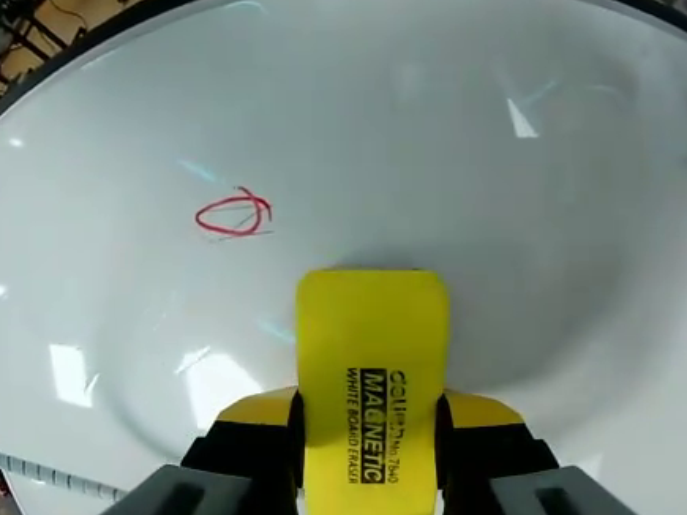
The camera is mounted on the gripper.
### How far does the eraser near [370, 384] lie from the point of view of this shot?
Roughly 3.7 in.

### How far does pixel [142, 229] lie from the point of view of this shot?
Roughly 5.7 in.

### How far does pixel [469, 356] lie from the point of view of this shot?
Roughly 4.9 in.

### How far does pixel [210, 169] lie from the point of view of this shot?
Roughly 5.6 in.

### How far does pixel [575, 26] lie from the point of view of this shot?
Roughly 5.1 in.

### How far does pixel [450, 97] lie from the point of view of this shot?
Roughly 5.2 in.

